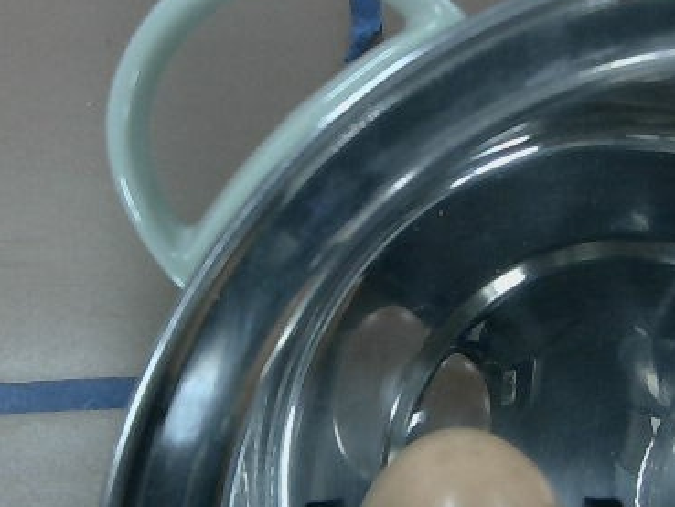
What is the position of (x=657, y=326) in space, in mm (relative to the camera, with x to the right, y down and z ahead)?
(89, 20, 230)

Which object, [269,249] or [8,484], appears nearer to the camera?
[269,249]

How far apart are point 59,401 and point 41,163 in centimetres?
7.5

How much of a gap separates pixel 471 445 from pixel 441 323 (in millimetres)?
82

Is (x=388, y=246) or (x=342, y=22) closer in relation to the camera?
(x=388, y=246)

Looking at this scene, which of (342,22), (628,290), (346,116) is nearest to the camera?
(346,116)

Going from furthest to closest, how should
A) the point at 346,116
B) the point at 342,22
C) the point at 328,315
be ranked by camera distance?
the point at 342,22
the point at 328,315
the point at 346,116

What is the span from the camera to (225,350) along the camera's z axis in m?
0.154

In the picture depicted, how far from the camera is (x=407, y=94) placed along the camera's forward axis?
147mm

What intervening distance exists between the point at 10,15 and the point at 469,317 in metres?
0.171

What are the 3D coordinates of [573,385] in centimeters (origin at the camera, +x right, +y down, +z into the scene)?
(6.6, 3.7, 23.2)

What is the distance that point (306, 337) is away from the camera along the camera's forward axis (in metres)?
0.192

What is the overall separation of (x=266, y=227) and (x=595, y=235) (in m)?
0.111

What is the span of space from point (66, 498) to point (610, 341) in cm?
17.7

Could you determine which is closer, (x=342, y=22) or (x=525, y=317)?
(x=525, y=317)

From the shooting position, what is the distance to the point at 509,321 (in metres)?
0.231

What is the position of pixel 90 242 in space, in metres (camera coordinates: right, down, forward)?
(-0.078, -0.004, 0.274)

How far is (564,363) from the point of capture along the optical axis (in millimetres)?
232

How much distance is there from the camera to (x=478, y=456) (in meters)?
0.147

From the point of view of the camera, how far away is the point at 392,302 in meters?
0.223

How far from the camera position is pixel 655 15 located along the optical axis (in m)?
0.145

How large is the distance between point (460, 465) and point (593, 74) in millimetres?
74

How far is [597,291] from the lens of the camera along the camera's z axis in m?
0.229
